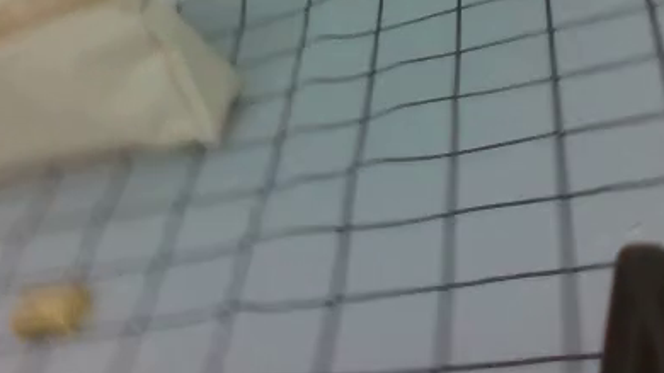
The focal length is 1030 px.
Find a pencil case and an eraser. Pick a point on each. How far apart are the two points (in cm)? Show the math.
Pencil case: at (57, 75), depth: about 54.1 cm
Eraser: at (53, 307), depth: about 50.0 cm
Difference in the image plane: about 11.0 cm
Depth difference = 54.1 - 50.0 = 4.1 cm
Distance = sqrt(difference in the image plane^2 + depth difference^2) = sqrt(11.0^2 + 4.1^2) = 11.7 cm
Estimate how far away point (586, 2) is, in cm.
53.1
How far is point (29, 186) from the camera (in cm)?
61.1
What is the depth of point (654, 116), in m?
0.452
